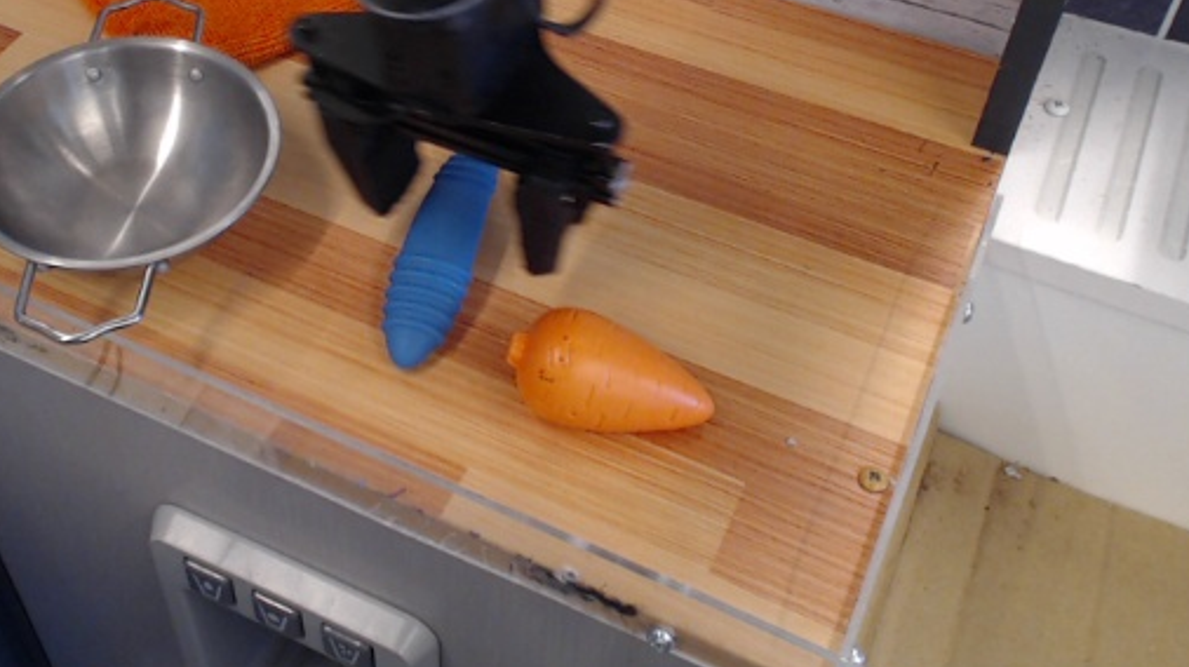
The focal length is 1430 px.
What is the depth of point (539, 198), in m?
0.386
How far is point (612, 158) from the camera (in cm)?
38.7
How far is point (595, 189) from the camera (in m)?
0.387
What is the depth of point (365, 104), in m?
0.411
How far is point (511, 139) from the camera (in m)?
0.396
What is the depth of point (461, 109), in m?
0.378
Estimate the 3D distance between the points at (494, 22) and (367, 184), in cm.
8.2
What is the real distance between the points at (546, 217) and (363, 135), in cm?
6.1
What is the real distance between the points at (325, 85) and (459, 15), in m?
0.078
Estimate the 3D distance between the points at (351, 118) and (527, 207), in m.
0.057
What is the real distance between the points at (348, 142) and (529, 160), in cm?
5.7
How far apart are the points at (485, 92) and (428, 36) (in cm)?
3.0
